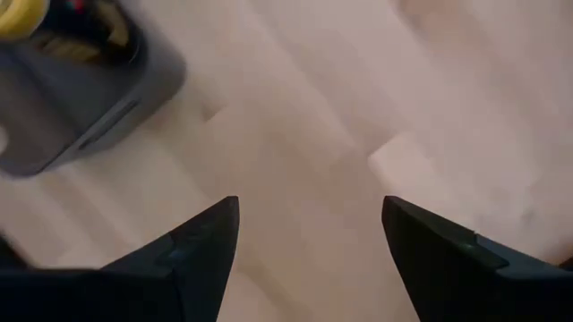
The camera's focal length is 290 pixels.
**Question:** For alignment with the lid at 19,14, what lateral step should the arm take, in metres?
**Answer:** Left: 0.146 metres

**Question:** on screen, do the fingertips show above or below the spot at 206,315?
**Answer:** Above

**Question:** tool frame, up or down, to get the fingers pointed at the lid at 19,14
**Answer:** Up

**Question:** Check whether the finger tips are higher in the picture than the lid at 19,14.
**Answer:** No

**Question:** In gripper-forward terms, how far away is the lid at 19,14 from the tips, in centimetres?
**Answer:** Around 6.8 centimetres

